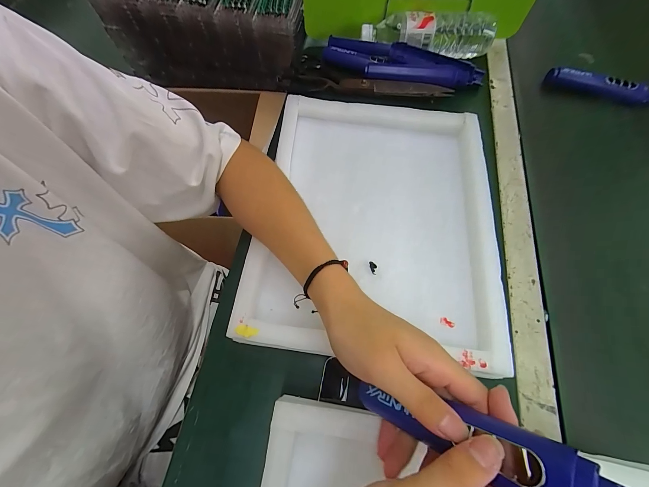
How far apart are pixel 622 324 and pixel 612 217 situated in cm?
23.4

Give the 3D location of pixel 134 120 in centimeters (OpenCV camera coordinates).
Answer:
(-16.6, -10.8, 24.5)

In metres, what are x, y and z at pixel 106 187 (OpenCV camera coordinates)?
(-0.202, -0.052, 0.261)

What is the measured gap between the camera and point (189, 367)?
474 mm

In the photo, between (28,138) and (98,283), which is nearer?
(28,138)

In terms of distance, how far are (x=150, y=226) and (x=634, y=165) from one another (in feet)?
2.65

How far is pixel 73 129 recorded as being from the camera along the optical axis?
0.21 metres

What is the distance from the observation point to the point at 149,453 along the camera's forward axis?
0.42m

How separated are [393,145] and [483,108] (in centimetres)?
19.7

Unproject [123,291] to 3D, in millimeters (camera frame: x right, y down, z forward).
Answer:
(-214, 51, 300)

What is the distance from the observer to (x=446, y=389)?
0.20 meters

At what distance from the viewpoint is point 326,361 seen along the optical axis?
31.5cm

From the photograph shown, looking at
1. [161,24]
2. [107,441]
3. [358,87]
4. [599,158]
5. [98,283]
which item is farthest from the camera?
[161,24]

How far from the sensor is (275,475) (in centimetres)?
24.1

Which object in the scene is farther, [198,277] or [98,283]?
[198,277]

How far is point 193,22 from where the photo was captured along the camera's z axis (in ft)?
2.48

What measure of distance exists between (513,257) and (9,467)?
538 millimetres

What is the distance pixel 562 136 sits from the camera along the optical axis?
1.844 ft

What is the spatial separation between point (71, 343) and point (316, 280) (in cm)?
23.3

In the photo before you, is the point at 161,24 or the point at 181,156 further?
the point at 161,24

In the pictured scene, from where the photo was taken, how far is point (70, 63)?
0.22m

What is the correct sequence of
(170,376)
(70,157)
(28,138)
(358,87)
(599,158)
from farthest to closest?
(599,158)
(358,87)
(170,376)
(70,157)
(28,138)

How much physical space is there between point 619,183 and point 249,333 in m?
0.72
